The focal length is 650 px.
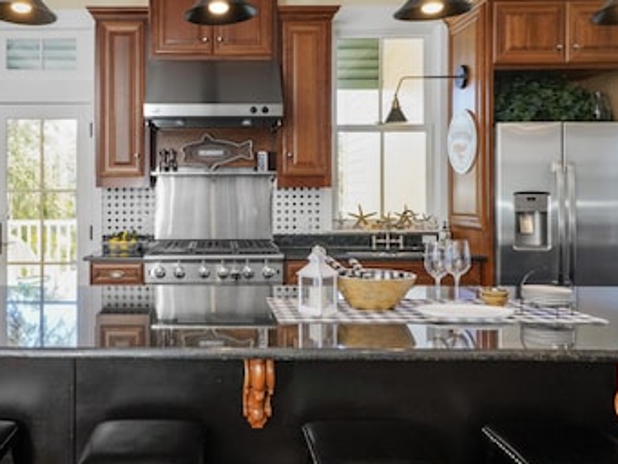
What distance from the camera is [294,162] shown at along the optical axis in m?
4.62

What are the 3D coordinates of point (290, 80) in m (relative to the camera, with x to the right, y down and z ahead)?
(-0.13, -1.06, 4.54)

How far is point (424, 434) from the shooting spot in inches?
80.2

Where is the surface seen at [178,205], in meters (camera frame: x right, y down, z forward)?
(-0.95, -0.19, 4.64)

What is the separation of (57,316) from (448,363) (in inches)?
49.1

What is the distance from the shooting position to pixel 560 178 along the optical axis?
4258 millimetres

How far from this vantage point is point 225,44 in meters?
4.36

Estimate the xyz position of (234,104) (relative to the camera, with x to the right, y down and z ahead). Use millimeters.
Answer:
(-498, -855, 4289)

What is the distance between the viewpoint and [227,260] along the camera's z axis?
411cm

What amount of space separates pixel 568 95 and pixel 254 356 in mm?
3571

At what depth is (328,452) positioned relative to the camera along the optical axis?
1.81 m

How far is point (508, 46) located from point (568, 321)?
2.68m

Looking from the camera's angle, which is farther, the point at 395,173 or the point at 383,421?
the point at 395,173

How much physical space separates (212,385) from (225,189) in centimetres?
271

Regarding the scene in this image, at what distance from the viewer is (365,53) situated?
16.4 ft

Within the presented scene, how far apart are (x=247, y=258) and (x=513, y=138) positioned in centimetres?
180

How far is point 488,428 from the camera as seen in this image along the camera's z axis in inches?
82.9

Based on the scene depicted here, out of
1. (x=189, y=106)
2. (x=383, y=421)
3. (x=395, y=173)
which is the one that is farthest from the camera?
(x=395, y=173)

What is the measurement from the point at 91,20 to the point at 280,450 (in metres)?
3.67

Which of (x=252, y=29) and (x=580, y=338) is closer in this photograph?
(x=580, y=338)

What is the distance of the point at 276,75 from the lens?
4390 millimetres

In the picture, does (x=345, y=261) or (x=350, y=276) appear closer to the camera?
(x=350, y=276)

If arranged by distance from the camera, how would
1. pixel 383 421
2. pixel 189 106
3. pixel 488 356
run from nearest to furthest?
pixel 488 356 → pixel 383 421 → pixel 189 106
